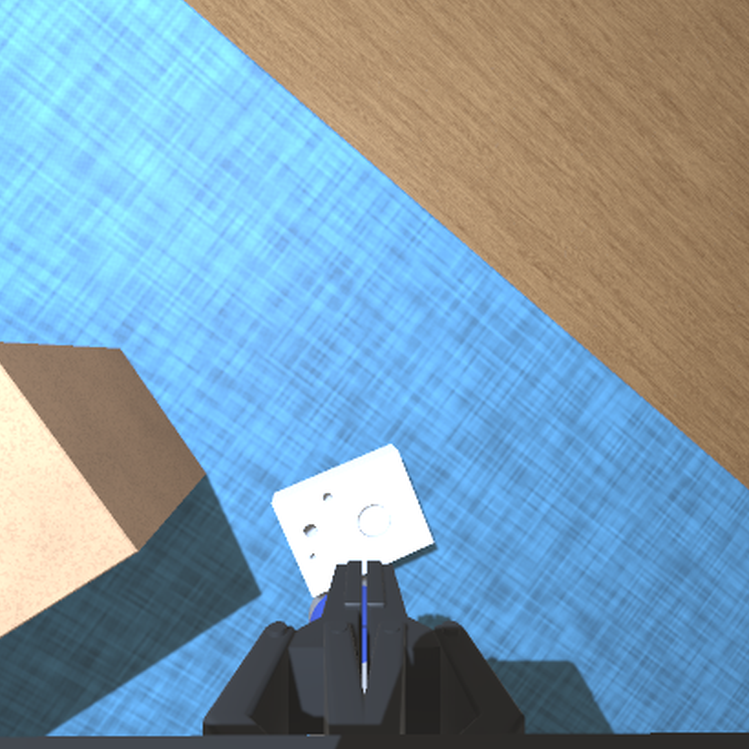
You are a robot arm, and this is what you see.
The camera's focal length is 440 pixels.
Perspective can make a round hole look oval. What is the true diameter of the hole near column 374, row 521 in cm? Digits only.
2.4
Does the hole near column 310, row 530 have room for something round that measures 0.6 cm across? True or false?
true
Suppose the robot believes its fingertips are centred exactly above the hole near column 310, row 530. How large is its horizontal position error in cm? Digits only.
3.9
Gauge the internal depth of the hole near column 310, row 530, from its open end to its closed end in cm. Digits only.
1.1
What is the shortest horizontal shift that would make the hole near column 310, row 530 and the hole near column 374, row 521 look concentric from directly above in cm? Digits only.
4.4
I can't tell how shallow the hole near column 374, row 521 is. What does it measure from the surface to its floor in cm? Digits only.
0.5
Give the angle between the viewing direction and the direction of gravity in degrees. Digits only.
9
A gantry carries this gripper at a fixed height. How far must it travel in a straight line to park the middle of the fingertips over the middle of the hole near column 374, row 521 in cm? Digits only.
4.0
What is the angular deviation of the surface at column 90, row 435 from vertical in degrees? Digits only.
0
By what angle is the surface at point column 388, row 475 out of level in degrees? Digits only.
0
